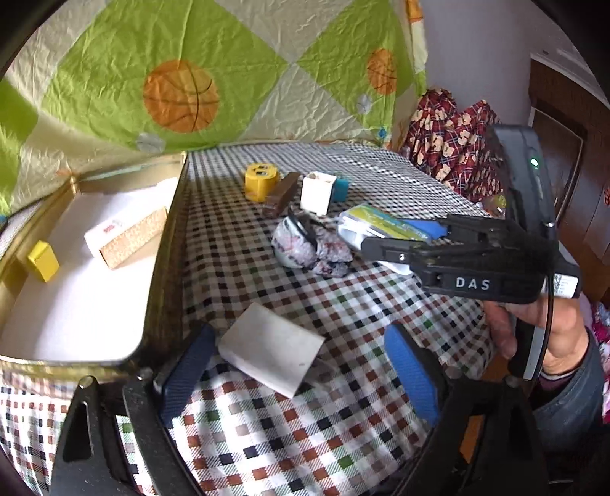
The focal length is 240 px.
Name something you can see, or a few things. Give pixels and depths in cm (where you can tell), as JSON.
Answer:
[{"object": "white charger plug", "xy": [271, 353], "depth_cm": 10.9}, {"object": "long gold tin", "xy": [168, 243]}, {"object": "yellow block", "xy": [42, 261]}, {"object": "paper carton", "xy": [126, 237], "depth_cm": 15.5}]

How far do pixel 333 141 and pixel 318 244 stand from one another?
1.691 ft

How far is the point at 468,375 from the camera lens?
0.118m

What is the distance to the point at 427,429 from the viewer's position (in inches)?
3.67

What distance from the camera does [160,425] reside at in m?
0.047

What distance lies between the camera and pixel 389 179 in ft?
1.387

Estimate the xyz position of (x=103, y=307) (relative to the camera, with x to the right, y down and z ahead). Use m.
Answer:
(-0.140, 0.034, 0.122)

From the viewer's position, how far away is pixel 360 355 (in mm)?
134

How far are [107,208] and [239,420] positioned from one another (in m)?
0.286

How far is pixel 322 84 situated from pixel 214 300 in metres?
0.551

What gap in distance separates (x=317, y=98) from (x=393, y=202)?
1.140 feet

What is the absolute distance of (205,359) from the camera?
9.9 centimetres

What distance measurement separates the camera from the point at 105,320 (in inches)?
4.54

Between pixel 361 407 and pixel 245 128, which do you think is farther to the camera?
pixel 245 128

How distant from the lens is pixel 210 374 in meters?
0.111

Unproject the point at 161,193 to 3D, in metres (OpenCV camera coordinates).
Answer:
(-0.178, -0.088, 0.257)

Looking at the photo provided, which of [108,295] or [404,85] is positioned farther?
[404,85]

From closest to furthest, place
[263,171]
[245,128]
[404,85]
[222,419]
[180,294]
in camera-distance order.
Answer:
1. [222,419]
2. [180,294]
3. [263,171]
4. [245,128]
5. [404,85]
